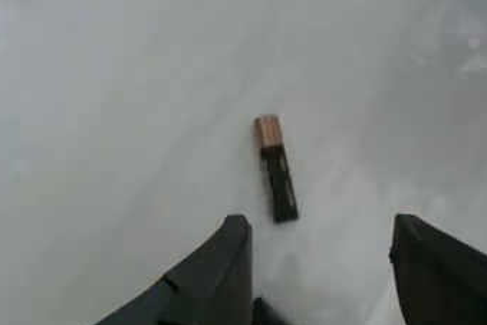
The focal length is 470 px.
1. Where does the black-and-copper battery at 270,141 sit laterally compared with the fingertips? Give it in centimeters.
1.6 centimeters to the left, more or less.
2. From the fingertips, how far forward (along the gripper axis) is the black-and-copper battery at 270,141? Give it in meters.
I'd say 0.088 meters.
